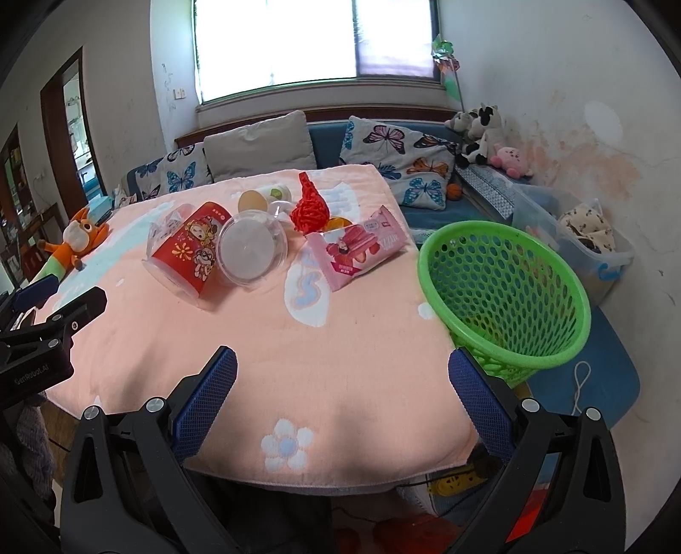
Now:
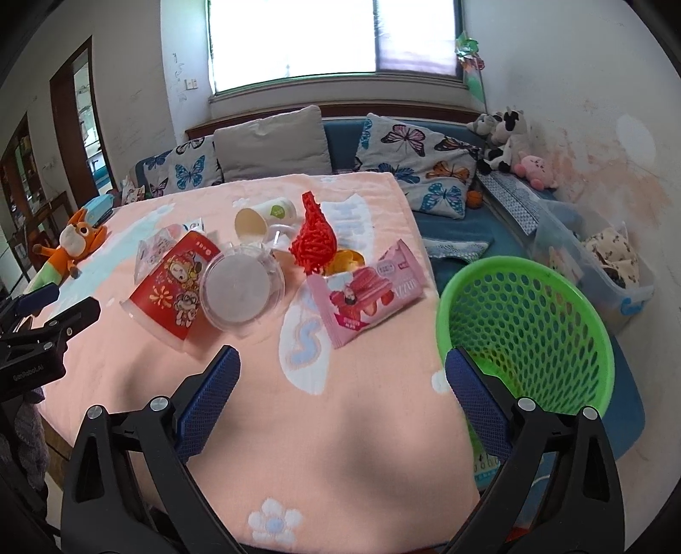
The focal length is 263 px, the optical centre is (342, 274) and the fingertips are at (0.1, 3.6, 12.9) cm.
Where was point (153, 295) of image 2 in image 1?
[175, 250]
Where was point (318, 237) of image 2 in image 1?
[314, 205]
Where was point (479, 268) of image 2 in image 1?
[454, 229]
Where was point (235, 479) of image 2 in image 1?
[249, 405]
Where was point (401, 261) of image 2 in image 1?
[384, 221]
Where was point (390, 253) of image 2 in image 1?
[375, 215]
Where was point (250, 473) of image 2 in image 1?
[264, 397]
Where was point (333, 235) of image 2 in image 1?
[326, 206]
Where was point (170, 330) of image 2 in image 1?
[189, 281]
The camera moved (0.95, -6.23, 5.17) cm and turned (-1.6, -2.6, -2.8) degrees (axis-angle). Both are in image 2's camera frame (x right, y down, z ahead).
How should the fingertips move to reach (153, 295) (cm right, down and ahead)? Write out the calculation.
Match in image 1: (175, 250)
Lens distortion: too large to triangulate
Depth: about 20.3 cm
Right of the camera: about -18.1 cm
Down from the camera: about 2.0 cm
From the fingertips = (right, down, depth) - fingertips = (-18.1, 2.0, 20.3) - (0.1, 3.6, 12.9) = (-18.2, -1.6, 7.4) cm
Would closing now pinch that exact spot? no
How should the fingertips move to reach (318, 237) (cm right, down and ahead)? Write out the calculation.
Match in image 1: (314, 205)
Lens distortion: small
With the camera's turn undone = (314, 205) rotated by (1.6, 2.6, 2.8) degrees = (329, 196)
Shift in y = 196 - 237 = -41 px
Pixels from centre = 196 - 274 = -78 px
Depth = (focal length * move down - pixels from centre * move ahead) / shift = (263 * (-6.23) - (-78) * 5.17) / (-41) = (-1638.49 - (-403.26)) / (-41) = -1235.23 / (-41) = 30.1 cm
Right of the camera: about -2.9 cm
Down from the camera: about -4.4 cm
From the fingertips = (right, down, depth) - fingertips = (-2.9, -4.4, 30.1) - (0.1, 3.6, 12.9) = (-3.0, -8.0, 17.2) cm
Would closing now pinch that exact spot? no
